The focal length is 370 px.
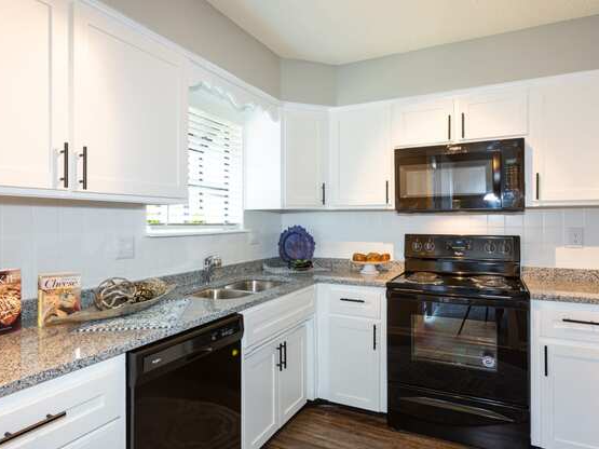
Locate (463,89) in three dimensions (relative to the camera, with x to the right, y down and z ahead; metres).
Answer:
(1.10, -0.91, 2.50)

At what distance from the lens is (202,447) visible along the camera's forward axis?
1.57 meters

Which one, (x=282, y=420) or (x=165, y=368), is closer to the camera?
(x=165, y=368)

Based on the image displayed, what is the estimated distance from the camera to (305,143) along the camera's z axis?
2.86m

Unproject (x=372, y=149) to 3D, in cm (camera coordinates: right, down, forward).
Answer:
(54, -56, 277)

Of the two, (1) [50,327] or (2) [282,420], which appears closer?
(1) [50,327]

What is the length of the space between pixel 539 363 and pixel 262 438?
1.57m

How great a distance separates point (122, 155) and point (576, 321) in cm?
238

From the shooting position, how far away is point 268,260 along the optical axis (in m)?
3.09

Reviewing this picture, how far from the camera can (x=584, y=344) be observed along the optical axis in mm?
1946

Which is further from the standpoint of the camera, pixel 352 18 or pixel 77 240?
pixel 352 18

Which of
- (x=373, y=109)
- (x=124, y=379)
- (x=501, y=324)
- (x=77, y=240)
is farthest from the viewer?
(x=373, y=109)

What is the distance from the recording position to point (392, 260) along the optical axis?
2.96 meters

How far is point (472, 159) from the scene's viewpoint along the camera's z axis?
2385 millimetres

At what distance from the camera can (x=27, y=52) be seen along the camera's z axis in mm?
1256

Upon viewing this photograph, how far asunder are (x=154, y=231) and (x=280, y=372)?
1091 millimetres

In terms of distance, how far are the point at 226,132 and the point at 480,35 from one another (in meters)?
1.86

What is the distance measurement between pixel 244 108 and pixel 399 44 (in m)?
1.18

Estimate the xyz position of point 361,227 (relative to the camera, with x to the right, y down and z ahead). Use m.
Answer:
(0.51, 0.02, 3.10)

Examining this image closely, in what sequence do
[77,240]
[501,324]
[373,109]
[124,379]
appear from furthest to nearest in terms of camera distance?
[373,109] > [501,324] > [77,240] > [124,379]

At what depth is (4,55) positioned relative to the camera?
1.20 m

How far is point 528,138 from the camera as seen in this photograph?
2.31 meters

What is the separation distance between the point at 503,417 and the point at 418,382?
1.55ft
